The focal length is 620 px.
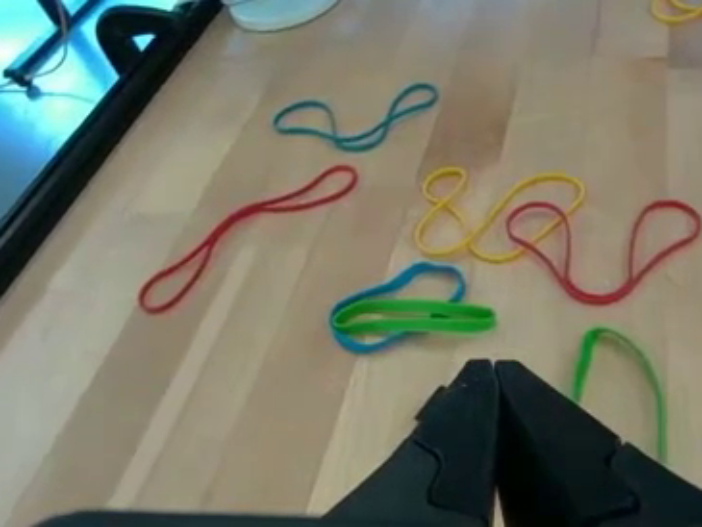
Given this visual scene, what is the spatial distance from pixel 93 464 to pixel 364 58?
0.33 meters

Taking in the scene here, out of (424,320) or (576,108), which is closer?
(424,320)

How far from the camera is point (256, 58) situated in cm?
51.9

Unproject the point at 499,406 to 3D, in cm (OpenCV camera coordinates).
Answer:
(2.1, 2.0, 8.5)

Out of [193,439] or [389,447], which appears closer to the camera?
[389,447]

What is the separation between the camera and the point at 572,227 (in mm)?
315

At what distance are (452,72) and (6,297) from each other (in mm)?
322

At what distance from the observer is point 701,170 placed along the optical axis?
0.32 metres

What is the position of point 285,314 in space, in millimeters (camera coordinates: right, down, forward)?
(-33, 27, 331)

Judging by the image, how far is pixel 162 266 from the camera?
15.04 inches

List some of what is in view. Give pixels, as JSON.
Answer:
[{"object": "green band", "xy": [412, 322]}]

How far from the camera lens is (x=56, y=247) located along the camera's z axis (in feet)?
1.39

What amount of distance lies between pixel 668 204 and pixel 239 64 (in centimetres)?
35.3

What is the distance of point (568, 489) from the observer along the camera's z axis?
62mm

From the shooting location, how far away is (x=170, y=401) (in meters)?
0.31

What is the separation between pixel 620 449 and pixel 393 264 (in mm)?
265

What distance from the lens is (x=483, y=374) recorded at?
9.8 centimetres

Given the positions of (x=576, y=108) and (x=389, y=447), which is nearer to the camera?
(x=389, y=447)
